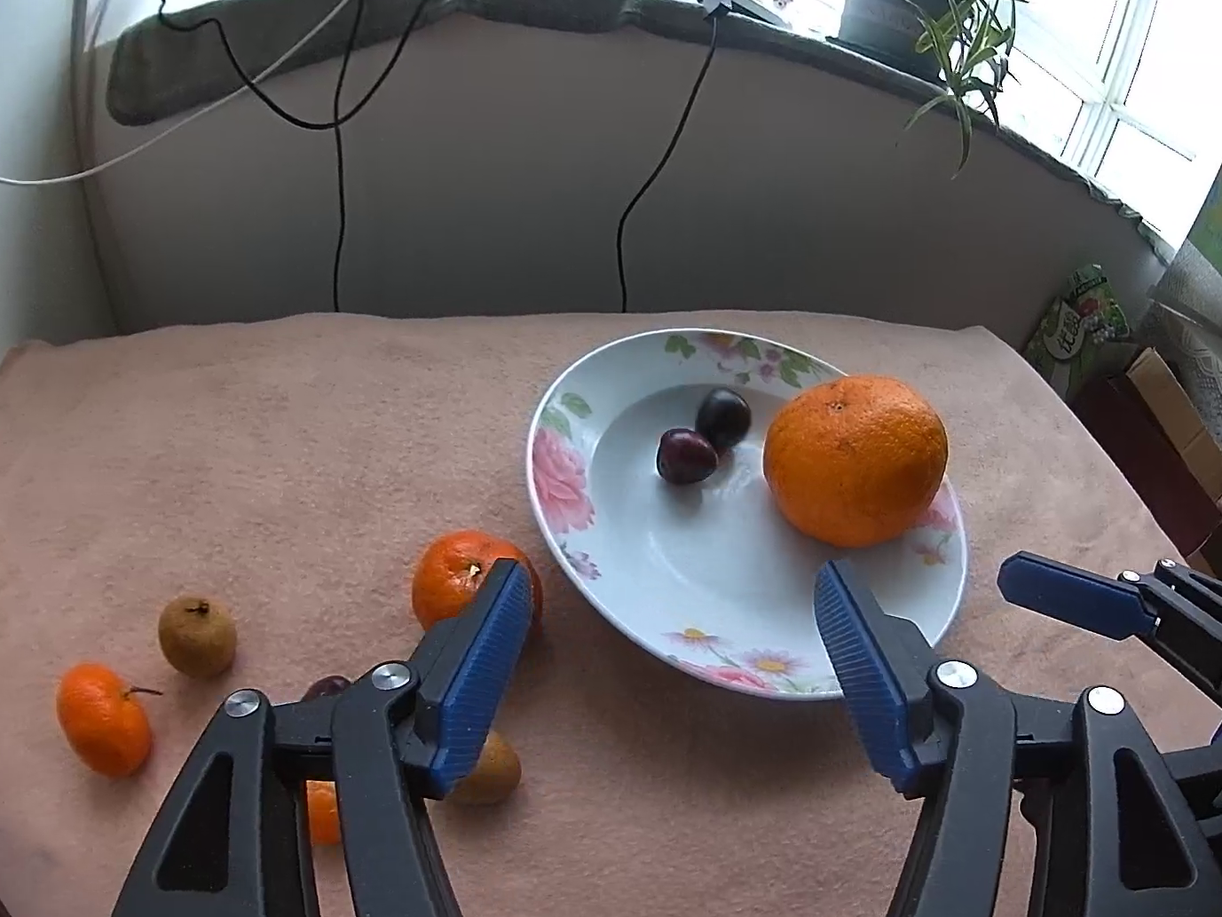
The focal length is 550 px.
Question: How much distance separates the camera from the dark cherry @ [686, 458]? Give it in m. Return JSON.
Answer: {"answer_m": 0.219}

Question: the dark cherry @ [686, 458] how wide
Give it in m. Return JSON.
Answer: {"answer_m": 0.025}

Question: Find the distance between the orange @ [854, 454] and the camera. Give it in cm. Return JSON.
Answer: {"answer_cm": 18.4}

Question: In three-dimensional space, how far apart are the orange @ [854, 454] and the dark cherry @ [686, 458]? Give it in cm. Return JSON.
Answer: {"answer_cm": 6.8}

